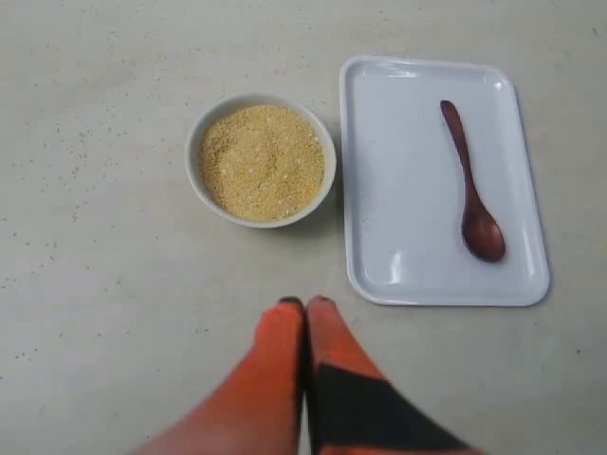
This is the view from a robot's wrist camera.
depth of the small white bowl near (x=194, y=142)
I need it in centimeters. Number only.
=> 39.5
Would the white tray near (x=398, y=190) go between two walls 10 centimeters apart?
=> No.
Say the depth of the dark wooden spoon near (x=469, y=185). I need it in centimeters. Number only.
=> 46.0
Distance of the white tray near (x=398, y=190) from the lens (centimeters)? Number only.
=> 46.2
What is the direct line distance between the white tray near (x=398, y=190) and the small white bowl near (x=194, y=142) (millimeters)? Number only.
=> 201
